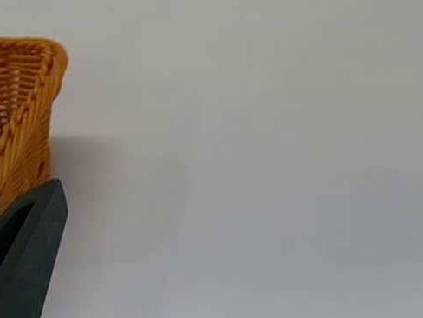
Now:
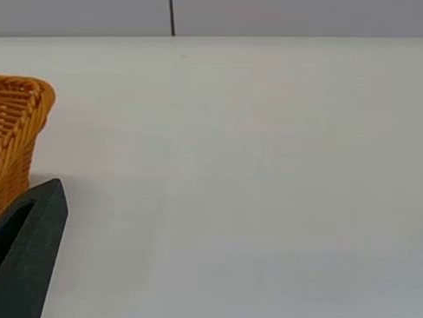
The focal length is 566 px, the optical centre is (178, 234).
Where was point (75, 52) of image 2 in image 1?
out of view
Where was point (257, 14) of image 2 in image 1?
out of view
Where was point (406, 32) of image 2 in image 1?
out of view
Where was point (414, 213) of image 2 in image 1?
out of view
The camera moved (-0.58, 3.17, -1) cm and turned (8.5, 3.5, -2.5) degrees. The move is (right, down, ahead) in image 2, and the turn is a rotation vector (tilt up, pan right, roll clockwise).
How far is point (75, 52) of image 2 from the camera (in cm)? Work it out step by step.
Same point in image 1: out of view, so can't triangulate
Depth ≈ 60.8 cm
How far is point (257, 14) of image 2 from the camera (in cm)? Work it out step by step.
Same point in image 1: out of view, so can't triangulate
Depth ≈ 63.5 cm
